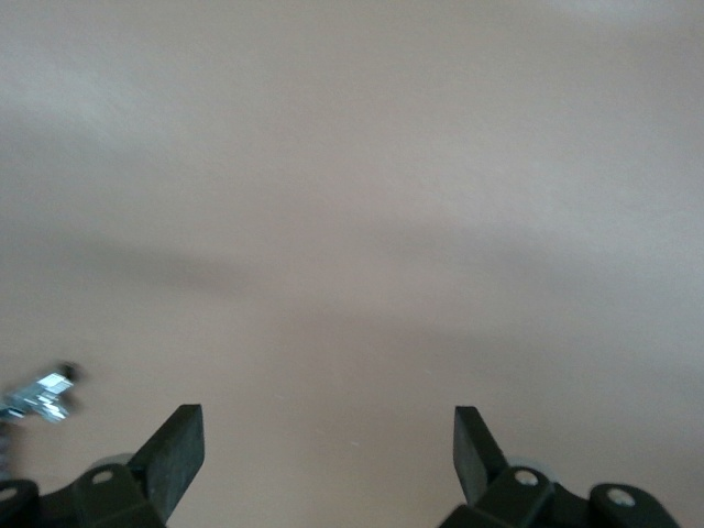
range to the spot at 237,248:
13.7 inches.
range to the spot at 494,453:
4.6 inches.
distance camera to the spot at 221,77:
12.6 inches.
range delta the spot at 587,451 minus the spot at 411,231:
2.8 inches.
